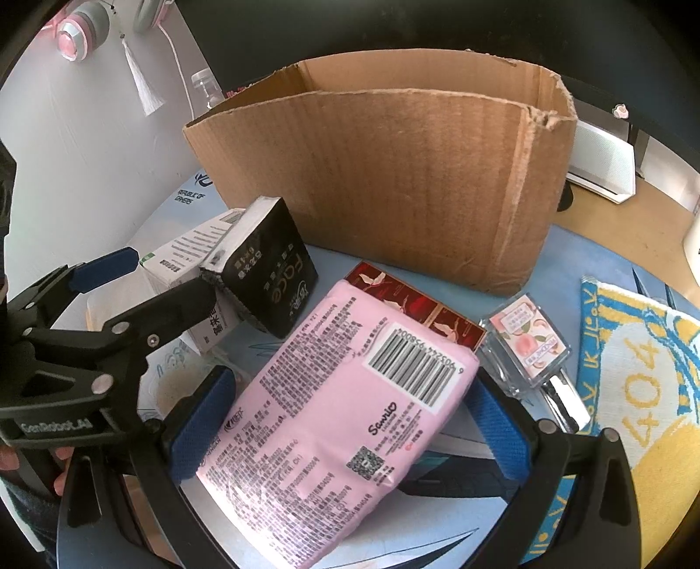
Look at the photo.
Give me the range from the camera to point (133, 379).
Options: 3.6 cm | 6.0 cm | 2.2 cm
6.0 cm
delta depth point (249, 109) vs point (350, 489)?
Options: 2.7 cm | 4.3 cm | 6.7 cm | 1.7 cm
2.7 cm
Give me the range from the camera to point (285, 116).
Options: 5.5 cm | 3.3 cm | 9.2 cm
9.2 cm
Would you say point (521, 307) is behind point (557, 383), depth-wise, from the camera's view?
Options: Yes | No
Yes
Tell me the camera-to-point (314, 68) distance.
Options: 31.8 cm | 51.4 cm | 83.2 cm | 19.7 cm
19.7 cm
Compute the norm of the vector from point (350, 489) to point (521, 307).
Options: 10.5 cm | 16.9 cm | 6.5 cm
10.5 cm
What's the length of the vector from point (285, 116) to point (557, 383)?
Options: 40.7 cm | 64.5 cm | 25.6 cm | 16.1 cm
16.1 cm
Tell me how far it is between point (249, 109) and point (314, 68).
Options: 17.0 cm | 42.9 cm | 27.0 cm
17.0 cm
